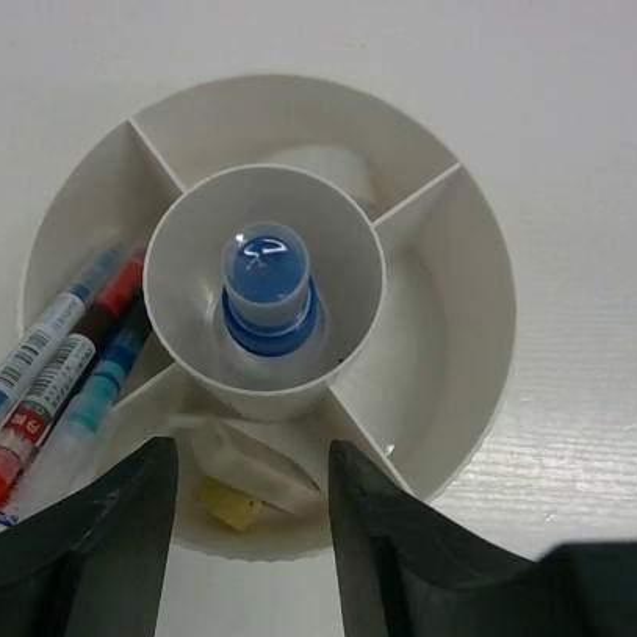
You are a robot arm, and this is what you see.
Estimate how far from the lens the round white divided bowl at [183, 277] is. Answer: Its depth is about 16.0 cm.
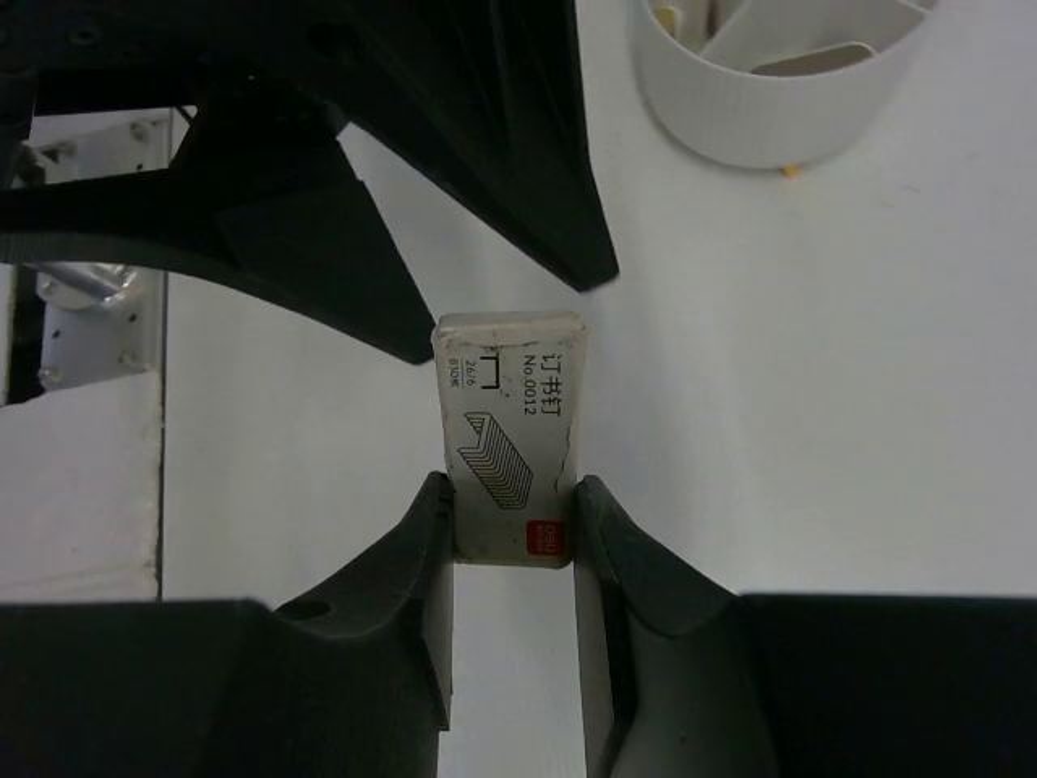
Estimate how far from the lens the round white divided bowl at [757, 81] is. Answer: Its depth is about 28.6 cm.
